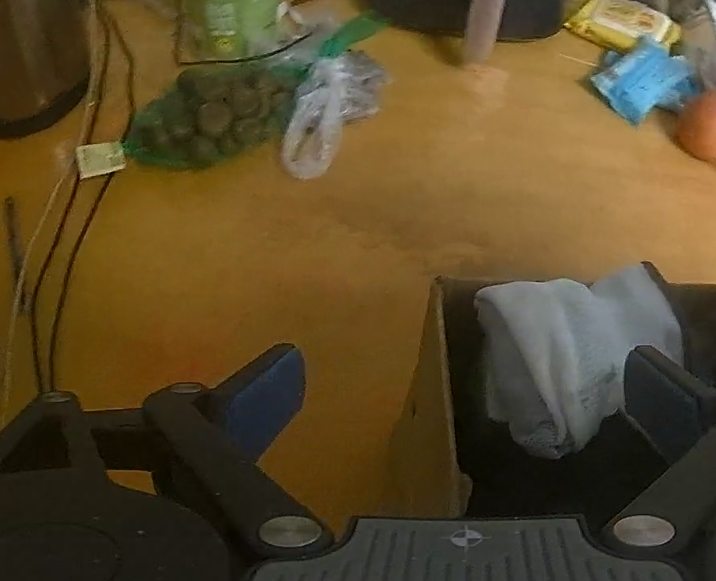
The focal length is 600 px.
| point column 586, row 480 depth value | 21 cm |
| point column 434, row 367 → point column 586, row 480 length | 8 cm |
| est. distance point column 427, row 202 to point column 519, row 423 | 30 cm |
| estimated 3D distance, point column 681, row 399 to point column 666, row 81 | 59 cm |
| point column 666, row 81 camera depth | 56 cm |
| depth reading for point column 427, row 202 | 49 cm |
